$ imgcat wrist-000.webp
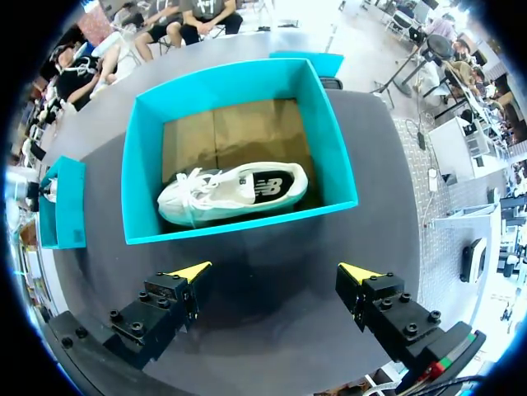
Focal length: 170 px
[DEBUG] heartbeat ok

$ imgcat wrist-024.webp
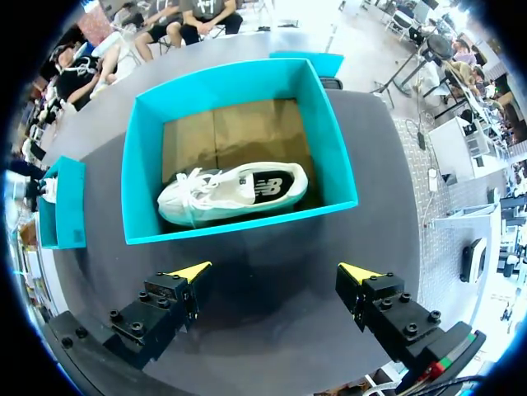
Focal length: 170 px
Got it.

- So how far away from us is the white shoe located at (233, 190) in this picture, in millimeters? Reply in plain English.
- Maybe 262 millimeters.
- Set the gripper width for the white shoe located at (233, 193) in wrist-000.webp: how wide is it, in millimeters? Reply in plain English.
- That'd be about 76 millimeters.
